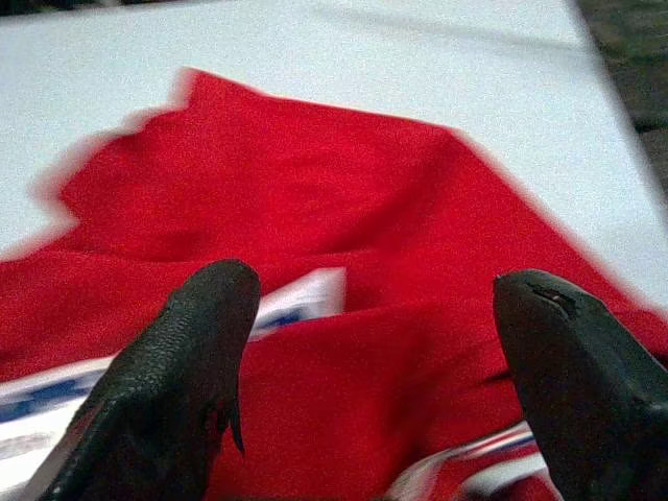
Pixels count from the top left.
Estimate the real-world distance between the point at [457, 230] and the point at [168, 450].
6.2 inches
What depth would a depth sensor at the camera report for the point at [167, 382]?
2.3 inches
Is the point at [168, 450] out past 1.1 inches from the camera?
yes
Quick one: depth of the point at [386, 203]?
7.9 inches
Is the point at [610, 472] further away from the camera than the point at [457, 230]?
no
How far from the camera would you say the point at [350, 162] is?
8.8 inches
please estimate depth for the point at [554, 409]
2.9 inches
